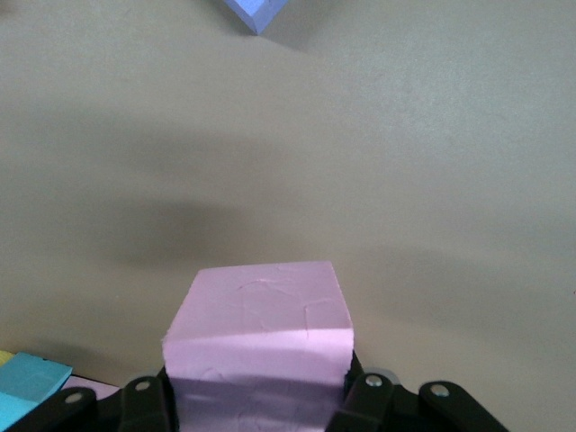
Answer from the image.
[request] Guess how far the point at (x=45, y=22) is from the lens. Reply in plain English.
[reply] Estimated at 29.9 centimeters.
[request] distance camera the point at (x=279, y=257)
Reply in plain English.
[reply] About 35.5 centimeters from the camera.
[request] Report the depth value at the point at (x=525, y=386). Reply in plain English.
[reply] 39.4 centimeters or so.
[request] Work out how far the point at (x=276, y=362) is from the camera's viewpoint. Reply in plain English.
[reply] Roughly 11.6 centimeters from the viewpoint.
[request] camera to the point at (x=157, y=251) distance pls
Reply in plain English.
[reply] Depth: 35.5 centimeters.
[request] Tell me how far into the scene the point at (x=72, y=389) sits, measured from the camera. Reply in plain English.
[reply] 10.5 centimeters, roughly.
[request] The point at (x=72, y=389) and the point at (x=279, y=257): distance? Reply in plain English.
[reply] Looks like 25.6 centimeters.
[request] Depth of the point at (x=521, y=57) from the viewer? Reply in plain English.
[reply] 29.9 centimeters, roughly.
